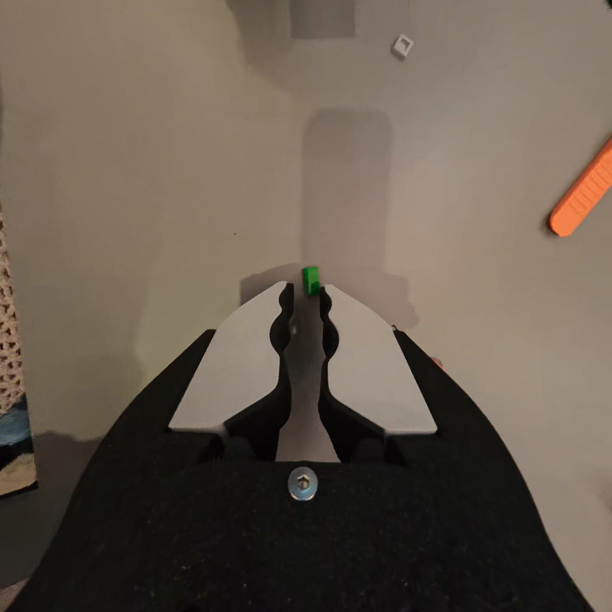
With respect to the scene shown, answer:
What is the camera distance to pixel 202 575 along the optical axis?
0.128 feet

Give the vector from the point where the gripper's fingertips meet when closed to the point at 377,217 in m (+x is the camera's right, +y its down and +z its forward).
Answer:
(0.041, -0.041, 0.005)

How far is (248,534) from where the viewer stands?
4.3 centimetres

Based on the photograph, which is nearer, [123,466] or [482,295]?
[123,466]

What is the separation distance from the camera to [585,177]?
0.480 ft

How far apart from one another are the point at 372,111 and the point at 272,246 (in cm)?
9.2

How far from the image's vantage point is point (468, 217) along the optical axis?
152 mm

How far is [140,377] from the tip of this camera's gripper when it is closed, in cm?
11.0

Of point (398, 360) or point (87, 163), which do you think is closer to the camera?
point (398, 360)

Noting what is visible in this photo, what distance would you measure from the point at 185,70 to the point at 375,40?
101mm

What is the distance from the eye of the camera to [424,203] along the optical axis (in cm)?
14.9

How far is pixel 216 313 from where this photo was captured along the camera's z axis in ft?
0.490

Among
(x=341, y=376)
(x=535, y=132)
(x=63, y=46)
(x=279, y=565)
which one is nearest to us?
(x=279, y=565)

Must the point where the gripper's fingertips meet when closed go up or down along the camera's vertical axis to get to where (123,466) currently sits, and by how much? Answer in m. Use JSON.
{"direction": "down", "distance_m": 0.044}

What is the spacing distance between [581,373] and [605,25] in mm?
202

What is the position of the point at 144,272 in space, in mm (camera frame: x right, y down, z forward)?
(-90, -19, 144)

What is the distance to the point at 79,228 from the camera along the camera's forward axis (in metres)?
0.138

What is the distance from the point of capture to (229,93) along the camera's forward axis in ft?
0.442

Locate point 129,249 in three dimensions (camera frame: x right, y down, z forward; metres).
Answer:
(-0.097, -0.031, 0.141)

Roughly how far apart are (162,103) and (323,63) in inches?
3.43

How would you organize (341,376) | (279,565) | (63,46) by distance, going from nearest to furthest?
(279,565), (341,376), (63,46)

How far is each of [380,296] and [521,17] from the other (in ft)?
0.549

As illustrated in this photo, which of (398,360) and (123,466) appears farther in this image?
(398,360)

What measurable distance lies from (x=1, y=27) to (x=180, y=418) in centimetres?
20.8

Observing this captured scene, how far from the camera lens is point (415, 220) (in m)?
0.150

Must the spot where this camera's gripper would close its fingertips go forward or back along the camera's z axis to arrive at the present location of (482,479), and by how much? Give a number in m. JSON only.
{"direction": "back", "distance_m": 0.089}

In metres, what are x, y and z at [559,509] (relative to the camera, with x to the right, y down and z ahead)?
(0.179, 0.144, 0.181)
